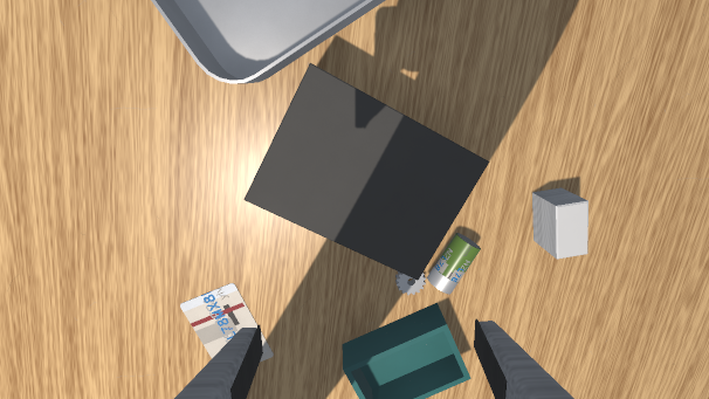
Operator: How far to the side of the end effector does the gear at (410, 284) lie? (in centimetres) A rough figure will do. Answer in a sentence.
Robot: Taken left-right from the claw, the gear at (410, 284) is located 4 cm to the right.
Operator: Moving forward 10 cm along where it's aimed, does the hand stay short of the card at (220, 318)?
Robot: Yep
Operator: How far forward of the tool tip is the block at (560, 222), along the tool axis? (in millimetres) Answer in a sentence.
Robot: Ignoring sideways offset, the block at (560, 222) is ahead of the fingertips along the gripper's pointing direction by 206 mm.
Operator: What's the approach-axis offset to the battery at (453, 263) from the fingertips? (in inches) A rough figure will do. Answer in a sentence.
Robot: Depth-wise, along the approach, the battery at (453, 263) lies in front of the fingers by 9 in.
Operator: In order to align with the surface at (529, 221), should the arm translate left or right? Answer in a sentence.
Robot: The surface at (529, 221) is positioned to the gripper's right.
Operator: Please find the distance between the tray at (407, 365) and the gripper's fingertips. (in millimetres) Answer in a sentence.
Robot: Measured at the fingertips, my distance to the tray at (407, 365) is 316 mm.
